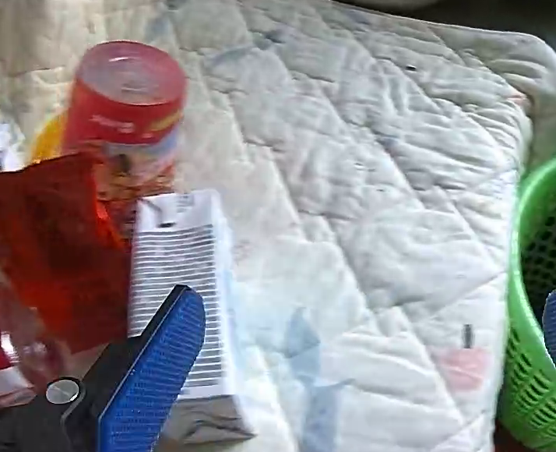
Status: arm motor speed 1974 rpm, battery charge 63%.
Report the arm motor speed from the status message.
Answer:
1974 rpm
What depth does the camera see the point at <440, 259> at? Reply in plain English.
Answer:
0.267 m from the camera.
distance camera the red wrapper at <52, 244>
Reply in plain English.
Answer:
The depth is 0.222 m.
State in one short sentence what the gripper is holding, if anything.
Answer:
The gripper isn't holding anything; its jaws are open.
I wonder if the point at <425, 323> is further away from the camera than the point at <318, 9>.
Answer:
No.
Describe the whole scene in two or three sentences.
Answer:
Several packaged items, including a red container, a red packet and a white carton, are grouped on the left of a white quilted surface with faded stains. A bright green perforated basket stands at the right edge. Blue gripper fingers reach in from the sides of the view.
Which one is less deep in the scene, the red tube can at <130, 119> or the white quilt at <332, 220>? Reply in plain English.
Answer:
Looks like the red tube can.
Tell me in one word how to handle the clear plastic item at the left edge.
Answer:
Gently
